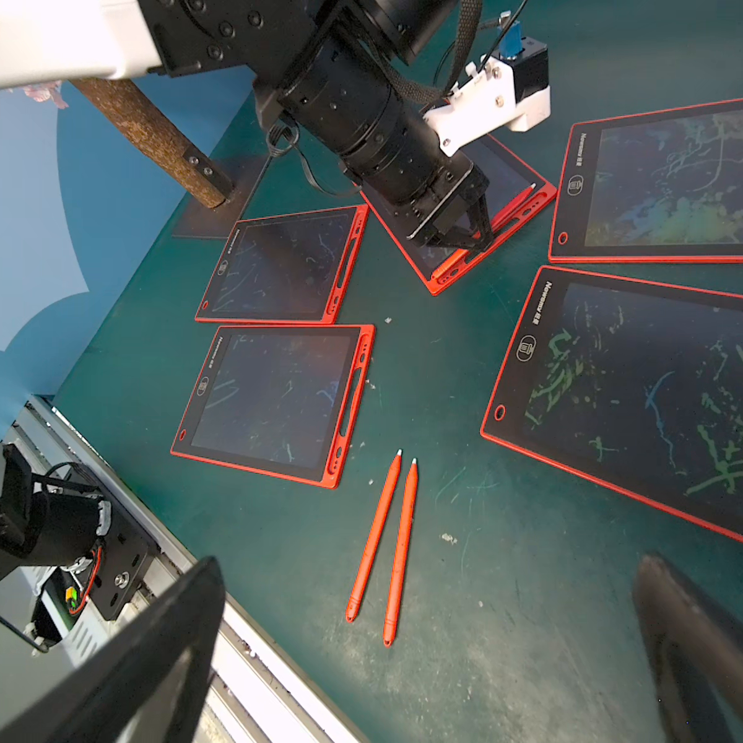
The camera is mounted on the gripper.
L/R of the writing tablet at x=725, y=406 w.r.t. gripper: right
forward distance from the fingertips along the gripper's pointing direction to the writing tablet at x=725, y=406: 159 mm
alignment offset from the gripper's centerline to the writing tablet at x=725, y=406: right 192 mm; down 61 mm
